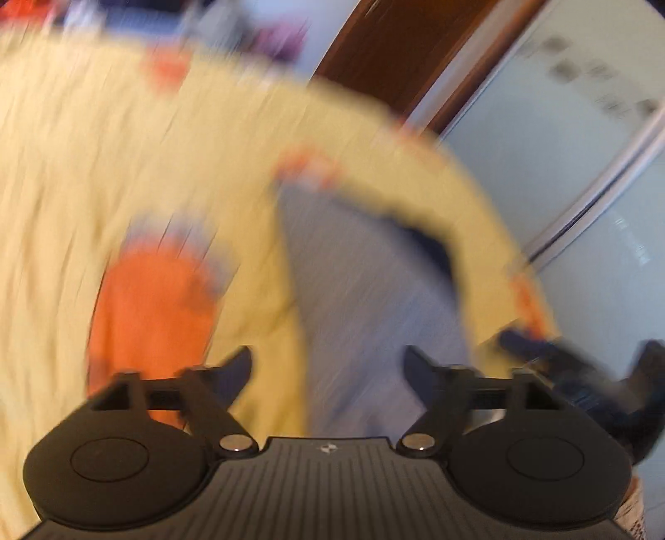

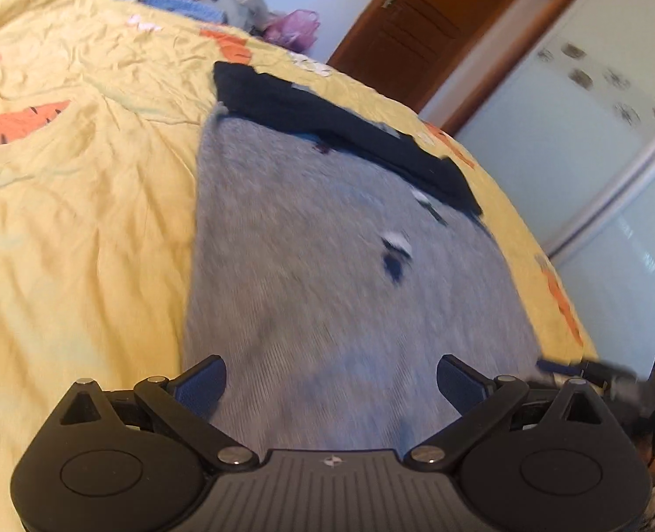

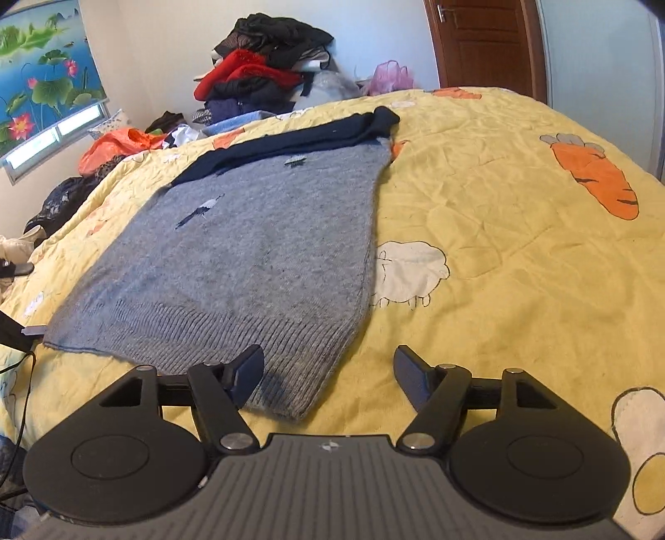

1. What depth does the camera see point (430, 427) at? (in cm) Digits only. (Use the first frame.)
7
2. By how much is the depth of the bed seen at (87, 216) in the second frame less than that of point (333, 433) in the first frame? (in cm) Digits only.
4
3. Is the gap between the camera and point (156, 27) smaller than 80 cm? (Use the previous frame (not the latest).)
Yes.
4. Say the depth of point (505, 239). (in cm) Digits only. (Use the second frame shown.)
53
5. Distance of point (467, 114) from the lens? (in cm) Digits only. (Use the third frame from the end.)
122
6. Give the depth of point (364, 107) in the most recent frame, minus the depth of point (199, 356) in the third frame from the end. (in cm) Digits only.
43
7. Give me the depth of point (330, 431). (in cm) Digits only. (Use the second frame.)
15
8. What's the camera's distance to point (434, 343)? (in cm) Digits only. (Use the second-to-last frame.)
24
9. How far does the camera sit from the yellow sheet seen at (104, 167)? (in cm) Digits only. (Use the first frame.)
22
